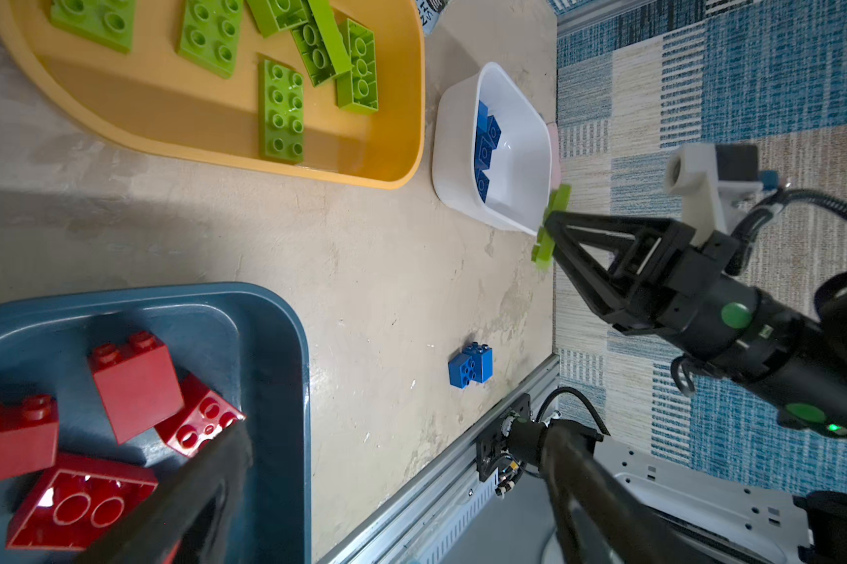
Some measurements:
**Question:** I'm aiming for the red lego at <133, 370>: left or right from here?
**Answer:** Left

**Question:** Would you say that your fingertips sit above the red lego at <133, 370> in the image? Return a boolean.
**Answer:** False

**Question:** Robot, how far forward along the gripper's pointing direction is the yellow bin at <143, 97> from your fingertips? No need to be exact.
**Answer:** Around 15 cm

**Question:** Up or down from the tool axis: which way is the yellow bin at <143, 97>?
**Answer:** Up

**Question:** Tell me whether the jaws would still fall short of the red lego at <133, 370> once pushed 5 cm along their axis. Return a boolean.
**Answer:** True

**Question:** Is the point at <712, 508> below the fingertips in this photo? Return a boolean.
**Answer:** True

